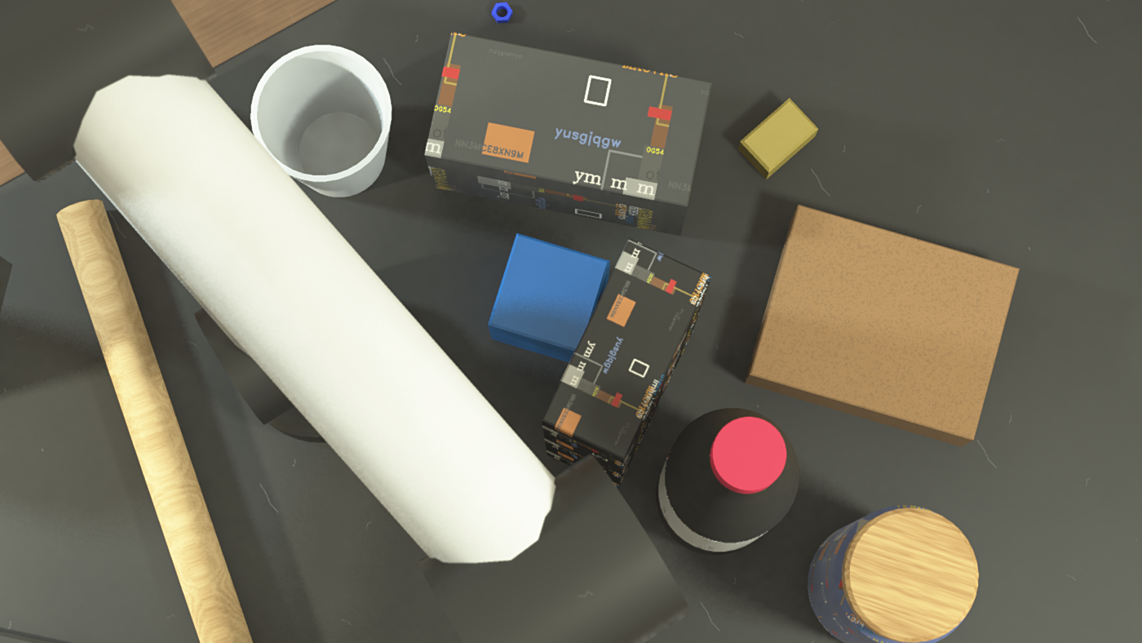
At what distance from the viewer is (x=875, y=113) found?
3.636 feet

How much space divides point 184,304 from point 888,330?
14.43 inches

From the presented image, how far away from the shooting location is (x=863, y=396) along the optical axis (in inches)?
41.31

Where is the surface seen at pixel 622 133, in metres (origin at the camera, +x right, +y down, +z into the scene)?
(0.026, -0.093, 1.031)

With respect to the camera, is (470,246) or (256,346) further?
(470,246)

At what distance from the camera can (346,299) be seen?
0.659 meters

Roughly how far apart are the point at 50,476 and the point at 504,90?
31.0cm

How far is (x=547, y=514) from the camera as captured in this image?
2.192 feet

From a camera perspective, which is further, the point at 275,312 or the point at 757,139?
the point at 757,139

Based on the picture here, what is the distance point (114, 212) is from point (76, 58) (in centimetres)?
47.1

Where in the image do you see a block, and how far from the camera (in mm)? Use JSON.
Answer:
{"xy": [777, 139], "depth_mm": 1087}

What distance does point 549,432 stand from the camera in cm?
96.1

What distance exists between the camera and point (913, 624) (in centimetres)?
92.8

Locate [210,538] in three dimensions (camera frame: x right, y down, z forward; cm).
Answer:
(-18.2, 11.0, 105.4)

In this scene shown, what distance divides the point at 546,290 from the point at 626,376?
0.131 m

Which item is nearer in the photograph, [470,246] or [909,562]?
[909,562]

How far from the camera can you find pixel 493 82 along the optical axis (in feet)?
3.398

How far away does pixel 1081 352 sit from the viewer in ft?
3.567

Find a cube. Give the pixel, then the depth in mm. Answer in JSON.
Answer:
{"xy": [546, 297], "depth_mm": 1043}
